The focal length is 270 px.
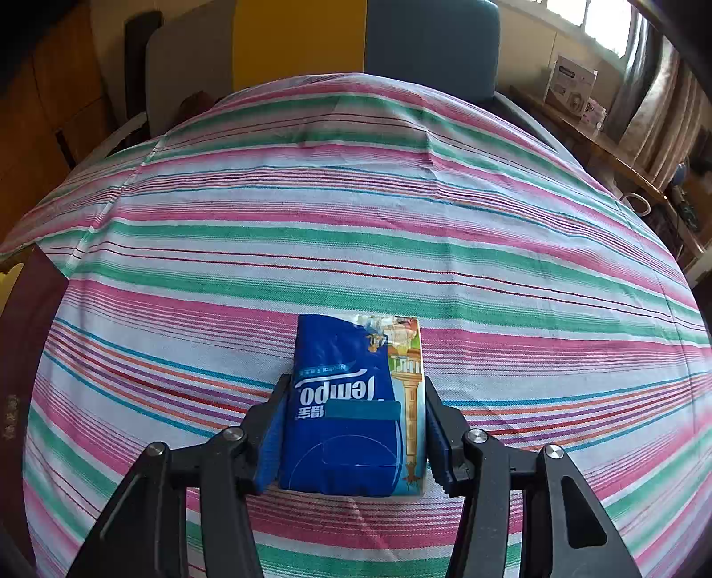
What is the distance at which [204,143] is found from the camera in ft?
0.79

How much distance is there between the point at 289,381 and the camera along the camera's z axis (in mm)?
109

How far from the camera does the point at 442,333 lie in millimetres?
135

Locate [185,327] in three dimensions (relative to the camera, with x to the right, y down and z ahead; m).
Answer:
(-0.094, 0.009, 0.131)

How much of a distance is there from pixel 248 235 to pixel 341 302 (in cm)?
8.1

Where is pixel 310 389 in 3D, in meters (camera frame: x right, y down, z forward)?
(-0.016, 0.029, 0.099)

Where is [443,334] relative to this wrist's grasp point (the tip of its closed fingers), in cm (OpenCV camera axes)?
(4.5, -2.5, 0.6)

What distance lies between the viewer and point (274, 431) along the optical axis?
85 millimetres

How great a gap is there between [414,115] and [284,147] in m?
0.13

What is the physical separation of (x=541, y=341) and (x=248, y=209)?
0.21 meters

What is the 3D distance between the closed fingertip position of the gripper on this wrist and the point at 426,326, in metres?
0.05

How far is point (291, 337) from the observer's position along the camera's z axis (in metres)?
0.13

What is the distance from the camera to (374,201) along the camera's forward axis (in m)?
0.18

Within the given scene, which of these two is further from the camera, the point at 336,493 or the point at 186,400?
the point at 186,400

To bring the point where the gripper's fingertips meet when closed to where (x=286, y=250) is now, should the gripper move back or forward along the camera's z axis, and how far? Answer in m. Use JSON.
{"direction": "forward", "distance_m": 0.031}

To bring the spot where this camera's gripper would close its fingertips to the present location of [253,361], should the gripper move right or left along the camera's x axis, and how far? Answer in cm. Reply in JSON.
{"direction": "left", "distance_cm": 5.0}

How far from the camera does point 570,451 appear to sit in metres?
0.10

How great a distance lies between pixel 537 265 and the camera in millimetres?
161

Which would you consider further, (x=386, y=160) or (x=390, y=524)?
(x=386, y=160)

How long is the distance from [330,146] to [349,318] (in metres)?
0.19

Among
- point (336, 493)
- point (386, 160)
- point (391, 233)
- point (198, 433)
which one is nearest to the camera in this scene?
point (336, 493)

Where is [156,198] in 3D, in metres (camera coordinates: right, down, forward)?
(-0.188, -0.107, 0.194)

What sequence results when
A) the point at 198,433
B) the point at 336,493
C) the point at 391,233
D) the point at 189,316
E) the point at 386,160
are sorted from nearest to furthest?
the point at 336,493 < the point at 198,433 < the point at 189,316 < the point at 391,233 < the point at 386,160

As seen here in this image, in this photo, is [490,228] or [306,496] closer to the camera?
[306,496]

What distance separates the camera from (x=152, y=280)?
14.7 cm

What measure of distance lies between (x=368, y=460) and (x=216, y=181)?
24.0 cm

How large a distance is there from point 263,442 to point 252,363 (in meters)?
0.06
